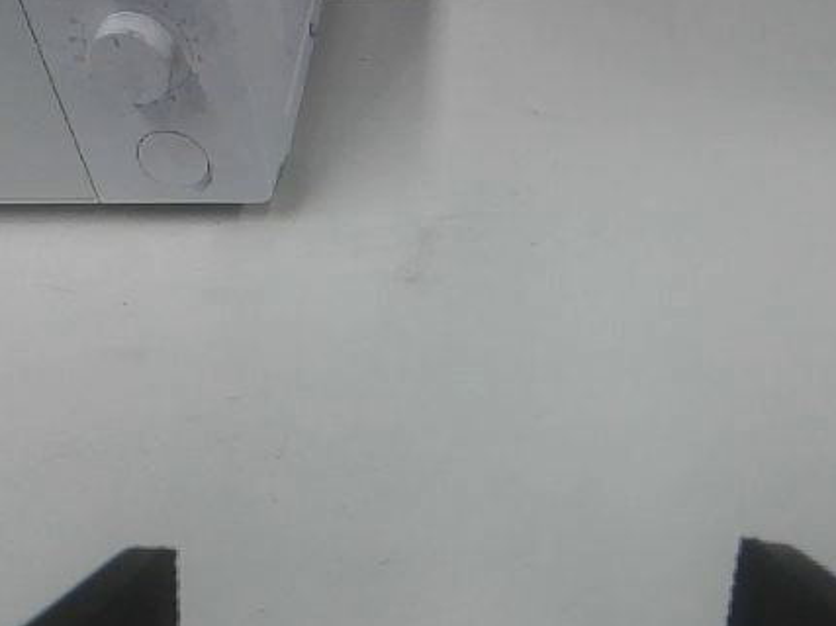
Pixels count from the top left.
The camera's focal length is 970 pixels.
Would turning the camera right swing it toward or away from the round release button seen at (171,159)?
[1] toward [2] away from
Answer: 2
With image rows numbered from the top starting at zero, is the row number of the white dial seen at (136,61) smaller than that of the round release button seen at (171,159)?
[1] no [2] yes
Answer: 2
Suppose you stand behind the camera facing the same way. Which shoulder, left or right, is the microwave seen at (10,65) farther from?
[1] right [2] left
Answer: 1
